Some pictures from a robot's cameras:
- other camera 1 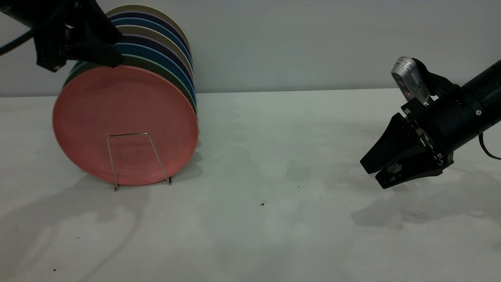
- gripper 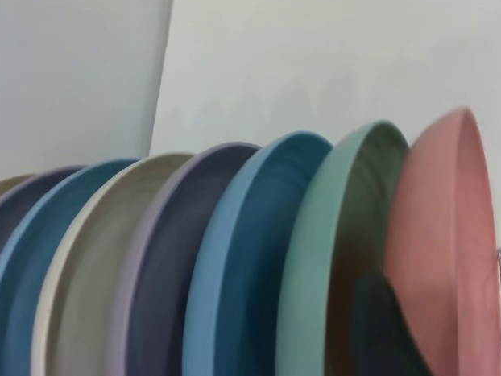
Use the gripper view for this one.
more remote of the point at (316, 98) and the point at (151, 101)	The point at (151, 101)
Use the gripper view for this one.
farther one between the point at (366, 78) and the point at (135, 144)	The point at (135, 144)
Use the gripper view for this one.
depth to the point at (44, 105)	51.9 cm
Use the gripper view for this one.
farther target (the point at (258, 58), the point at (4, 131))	The point at (4, 131)
